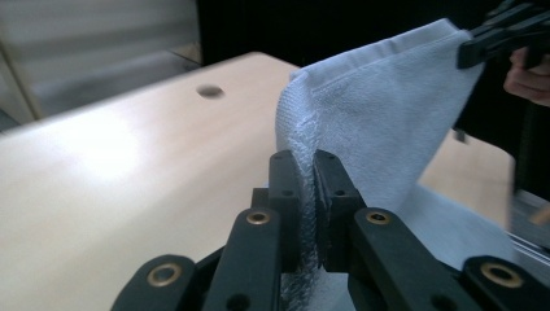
Query: The spot at 215,184 is how far from the camera? No need to be exact.
Result: 36 centimeters
Query: Looking at this photo, would you say the spot at 177,231 is nearer to the camera than the spot at 25,117?
Result: yes
Query: The spot at 60,264 vs the spot at 29,55: is the first one farther from the camera?
Result: no
Query: Using depth, how far is the spot at 177,231 from the spot at 60,264? No need to be exact.
Result: 11 centimeters
Query: What distance separates the spot at 31,220 from the camera? No need to be exact.
Result: 29 centimeters
Query: Tell me the distance from the viewpoint to the spot at 117,279. No need to be exact.
Result: 26 centimeters
Query: What's the straight distance from the spot at 25,117 over to the spot at 31,220? No need to be exact.
Result: 135 centimeters
